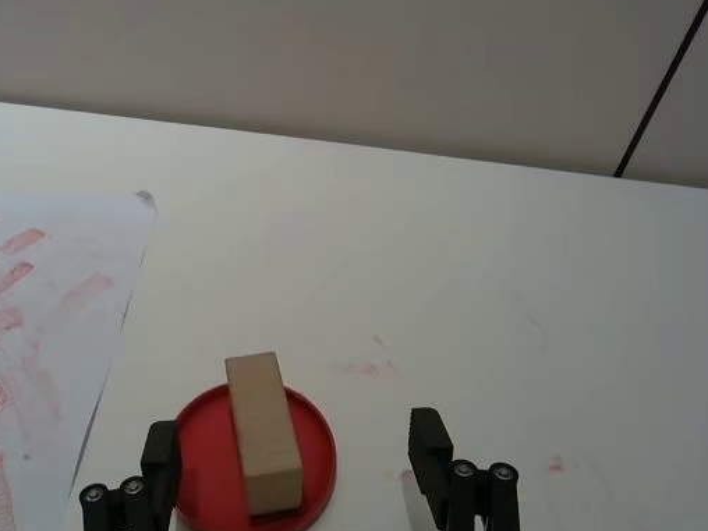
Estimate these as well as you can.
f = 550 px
(1) Width of the stamp please. (Unit: cm)
Solution: 1.8
(2) What is the length of the stamp at its widest or tallest, whichever is longer? (Unit: cm)
Solution: 5.3
